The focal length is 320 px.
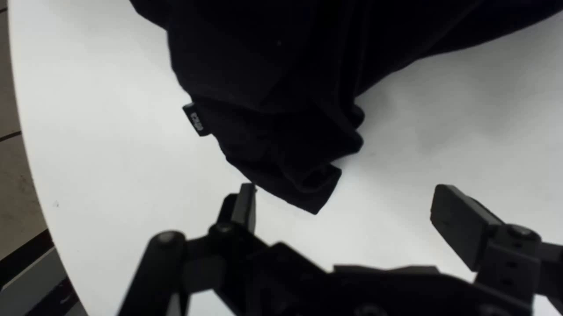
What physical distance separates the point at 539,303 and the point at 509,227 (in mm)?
169

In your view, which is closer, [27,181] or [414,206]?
[414,206]

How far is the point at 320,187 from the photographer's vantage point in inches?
8.10

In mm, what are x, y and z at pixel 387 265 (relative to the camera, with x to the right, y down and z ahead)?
(80, 80, 242)

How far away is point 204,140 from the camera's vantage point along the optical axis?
0.229 m

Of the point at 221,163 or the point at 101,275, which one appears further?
the point at 101,275

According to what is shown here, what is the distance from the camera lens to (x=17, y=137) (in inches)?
47.36

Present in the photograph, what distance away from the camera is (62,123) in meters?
0.239

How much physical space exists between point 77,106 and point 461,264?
11.83 inches

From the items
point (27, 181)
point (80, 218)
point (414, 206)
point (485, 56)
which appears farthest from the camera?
point (27, 181)

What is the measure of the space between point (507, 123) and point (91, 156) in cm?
28.8

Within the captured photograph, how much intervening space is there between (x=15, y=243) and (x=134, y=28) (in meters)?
1.590

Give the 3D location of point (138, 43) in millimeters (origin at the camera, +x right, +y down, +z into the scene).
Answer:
(-94, -77, 214)

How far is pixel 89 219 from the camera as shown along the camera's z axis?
0.262 metres

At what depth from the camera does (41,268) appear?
1.609 feet

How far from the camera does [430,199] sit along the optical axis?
0.221 m

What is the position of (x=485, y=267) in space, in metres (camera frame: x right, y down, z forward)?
(0.057, 0.030, 0.090)

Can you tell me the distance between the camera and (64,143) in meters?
0.244

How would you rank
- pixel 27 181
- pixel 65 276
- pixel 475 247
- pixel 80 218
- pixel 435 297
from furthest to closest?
pixel 27 181 > pixel 65 276 > pixel 80 218 > pixel 475 247 > pixel 435 297

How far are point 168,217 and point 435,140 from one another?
20.2 centimetres

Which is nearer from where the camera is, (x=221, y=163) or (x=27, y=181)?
(x=221, y=163)

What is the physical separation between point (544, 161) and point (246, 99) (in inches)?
7.59

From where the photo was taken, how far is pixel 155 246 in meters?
0.104
